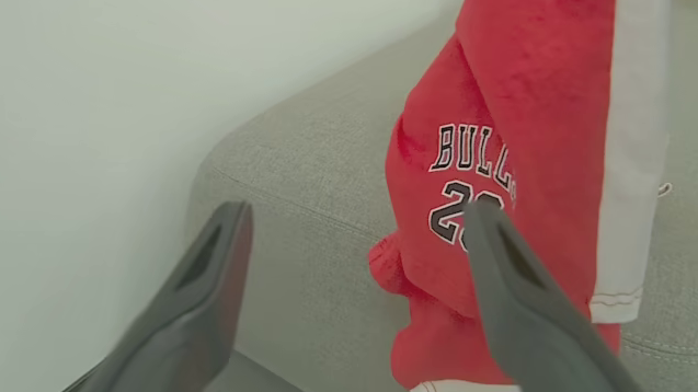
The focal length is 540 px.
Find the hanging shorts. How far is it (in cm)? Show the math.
Location: (534, 92)
Endpoints: (402, 111), (664, 154)
Apparent size = √((664 − 402)² + (154 − 111)²) = 266 px
Actual size ≈ 12.5 cm
Depth = focal length × actual size / apparent size = 540 × 12.5 / 266 = 25.4 cm
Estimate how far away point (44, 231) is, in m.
0.542
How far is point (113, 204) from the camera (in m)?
0.602
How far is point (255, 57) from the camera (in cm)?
71.7
